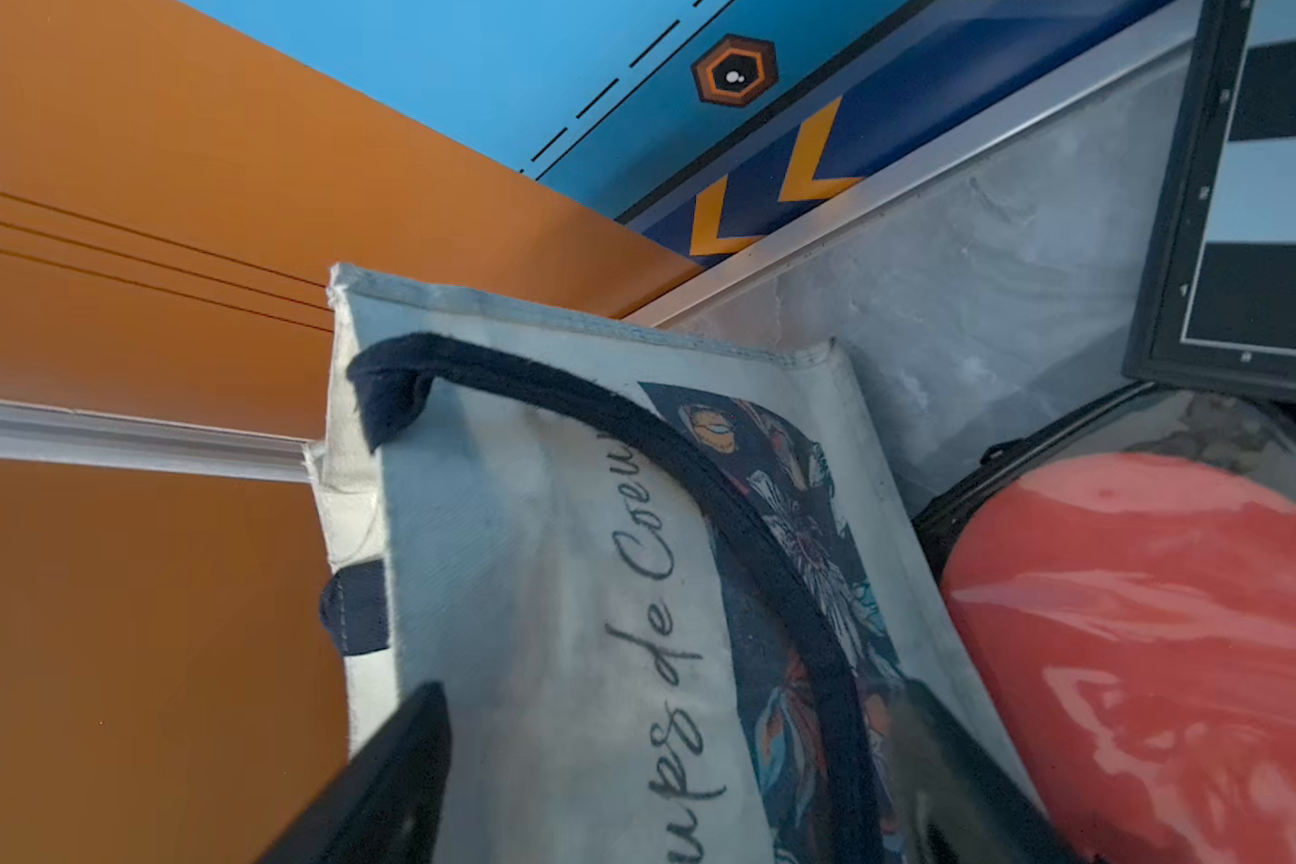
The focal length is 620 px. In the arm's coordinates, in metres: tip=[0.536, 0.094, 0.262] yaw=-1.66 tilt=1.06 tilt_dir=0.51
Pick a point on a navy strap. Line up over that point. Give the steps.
Navy strap: pixel (389, 396)
Going straight down, the gripper lands at: (1068, 649)
Gap right in the picture: about -0.069 m
Gap up in the picture: about 0.058 m
Picture right, in the arm's axes = (cos(yaw), sin(yaw)) = (cos(-1.66), sin(-1.66)) = (-0.089, -0.996)
Picture up, in the arm's axes = (-sin(yaw), cos(yaw)) = (0.996, -0.089)
Move = gap right * picture right + gap up * picture up = -0.069 * (-0.089, -0.996) + 0.058 * (0.996, -0.089) = (0.064, 0.064) m
Goal = tip + move = (0.536, 0.094) + (0.064, 0.064) = (0.600, 0.158) m
Distance to move = sqrt(0.064^2 + 0.064^2) = 0.091 m
Lined up to begin with (within 0.02 m)? 0.091 >= 0.02, so no
